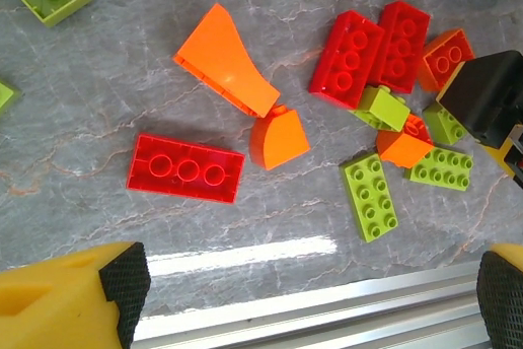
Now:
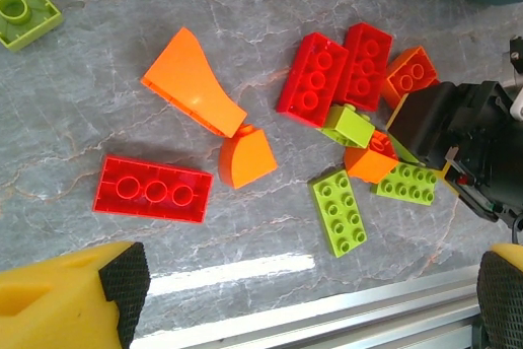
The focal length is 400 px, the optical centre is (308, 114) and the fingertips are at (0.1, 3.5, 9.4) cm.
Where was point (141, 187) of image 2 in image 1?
[174, 166]
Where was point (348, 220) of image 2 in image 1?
[379, 205]
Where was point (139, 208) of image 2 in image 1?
[171, 187]
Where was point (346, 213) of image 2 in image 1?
[377, 198]
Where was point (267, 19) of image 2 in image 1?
out of view
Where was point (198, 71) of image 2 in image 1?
[231, 49]
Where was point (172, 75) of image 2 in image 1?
[205, 53]
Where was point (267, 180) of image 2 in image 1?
[298, 162]
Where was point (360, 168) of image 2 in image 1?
[393, 152]
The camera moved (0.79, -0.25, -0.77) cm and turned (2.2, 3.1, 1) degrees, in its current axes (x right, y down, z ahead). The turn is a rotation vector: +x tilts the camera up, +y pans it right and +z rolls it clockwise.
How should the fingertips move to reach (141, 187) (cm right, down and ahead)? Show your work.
Same point in image 1: (174, 166)
Lens distortion: small
With the camera's turn undone = (174, 166) rotated by (-2.2, -3.1, -1) degrees = (150, 185)
Parallax in x = 150 - 141 = 9 px, too small to triangulate
Depth ~ 23.6 cm
Right of the camera = (x - centre x) * depth / focal length = (141 - 308) * 23.6 / 400 = -9.9 cm
Down from the camera = (y - centre y) * depth / focal length = (187 - 114) * 23.6 / 400 = 4.3 cm
Offset = (right, down, depth) - fingertips = (-9.9, 4.3, 23.6) - (0.1, 3.5, 9.4) = (-10.0, 0.8, 14.2) cm
Between the fingers? no
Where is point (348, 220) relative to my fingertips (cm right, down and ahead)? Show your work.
Same point in image 1: (379, 205)
Lens distortion: small
With the camera's turn undone = (379, 205) rotated by (-2.2, -3.1, -1) degrees = (359, 219)
Parallax in x = 359 - 348 = 11 px
Pixels from centre = 359 - 308 = 51 px
Depth = (focal length * move right - pixels from centre * move ahead) / parallax = (400 * 0.79 - 51 * (-0.77)) / 11 = (316 - (-39.27)) / 11 = 355.27 / 11 = 32.3 cm
Right of the camera = (x - centre x) * depth / focal length = (348 - 308) * 32.3 / 400 = 3.2 cm
Down from the camera = (y - centre y) * depth / focal length = (220 - 114) * 32.3 / 400 = 8.6 cm
Offset = (right, down, depth) - fingertips = (3.2, 8.6, 32.3) - (0.1, 3.5, 9.4) = (3.1, 5.1, 22.9) cm
Between the fingers? no
